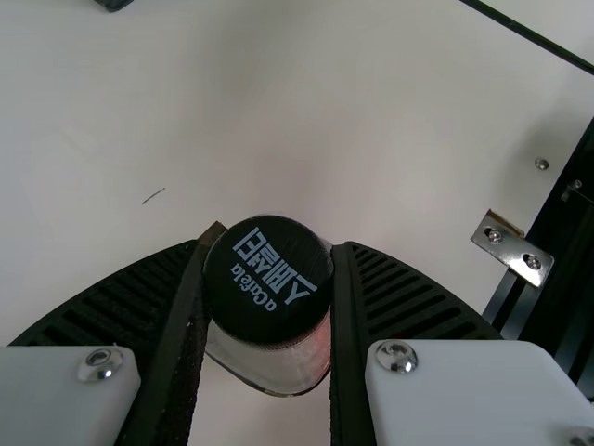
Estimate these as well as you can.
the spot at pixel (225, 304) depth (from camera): 107 mm
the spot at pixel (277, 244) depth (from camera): 112 mm
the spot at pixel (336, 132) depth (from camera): 349 mm
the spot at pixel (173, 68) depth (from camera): 360 mm
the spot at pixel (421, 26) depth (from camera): 407 mm
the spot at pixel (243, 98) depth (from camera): 354 mm
